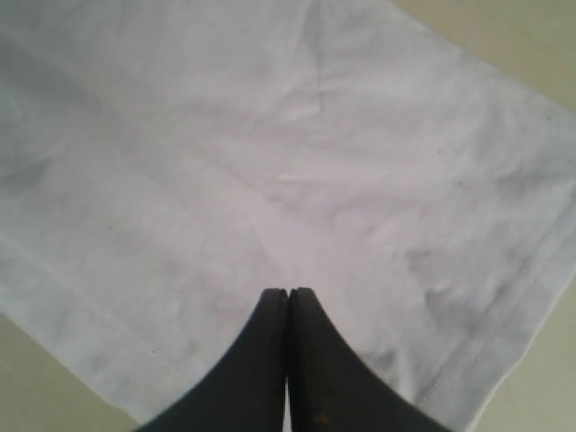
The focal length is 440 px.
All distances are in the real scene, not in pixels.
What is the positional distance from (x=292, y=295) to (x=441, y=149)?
0.433 ft

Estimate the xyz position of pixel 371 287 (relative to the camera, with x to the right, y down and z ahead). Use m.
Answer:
(0.039, 0.041, 0.207)

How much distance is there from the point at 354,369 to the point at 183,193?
151 mm

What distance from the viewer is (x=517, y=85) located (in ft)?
0.695

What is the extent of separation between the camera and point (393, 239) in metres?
0.208

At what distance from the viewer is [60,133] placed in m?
0.214

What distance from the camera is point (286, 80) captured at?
214 millimetres

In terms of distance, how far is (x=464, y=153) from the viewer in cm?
21.0

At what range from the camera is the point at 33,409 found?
210 millimetres

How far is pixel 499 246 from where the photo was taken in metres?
0.207

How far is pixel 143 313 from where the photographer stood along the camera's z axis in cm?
21.0

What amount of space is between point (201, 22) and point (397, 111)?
0.104m

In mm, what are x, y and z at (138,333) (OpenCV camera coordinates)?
(-70, 63, 210)

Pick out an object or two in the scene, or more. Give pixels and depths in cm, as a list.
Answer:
- stitched hem (508, 333): 20.4 cm

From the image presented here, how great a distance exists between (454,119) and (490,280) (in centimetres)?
7.7
